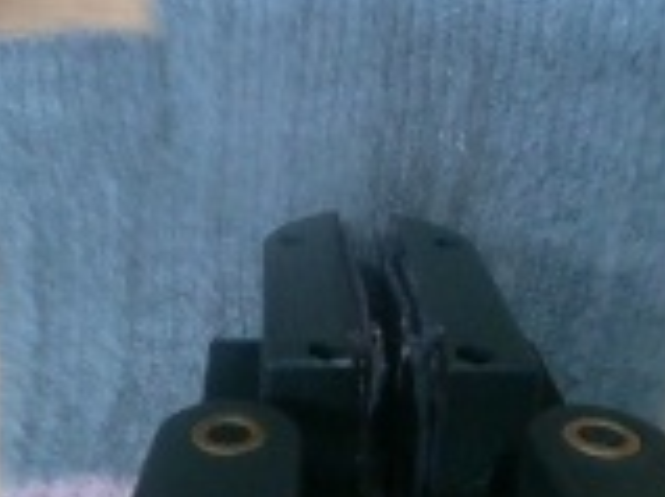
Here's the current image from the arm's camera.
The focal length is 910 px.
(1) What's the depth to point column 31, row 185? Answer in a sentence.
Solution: From where the picture was taken, point column 31, row 185 is about 153 mm away.
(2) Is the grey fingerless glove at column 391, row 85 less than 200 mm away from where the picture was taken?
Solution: Yep.
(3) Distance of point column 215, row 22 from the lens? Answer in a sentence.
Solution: The photo places point column 215, row 22 at a depth of 146 mm.
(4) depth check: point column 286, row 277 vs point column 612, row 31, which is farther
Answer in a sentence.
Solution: Looking at point column 286, row 277 and point column 612, row 31, the one further back is point column 612, row 31.
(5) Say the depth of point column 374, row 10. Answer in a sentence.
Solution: The photo places point column 374, row 10 at a depth of 128 mm.
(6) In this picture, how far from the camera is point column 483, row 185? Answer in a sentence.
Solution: The z-distance from the camera to point column 483, row 185 is 115 mm.
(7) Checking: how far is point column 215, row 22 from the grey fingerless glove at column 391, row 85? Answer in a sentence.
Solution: The direct distance between point column 215, row 22 and the grey fingerless glove at column 391, row 85 works out to 37 mm.
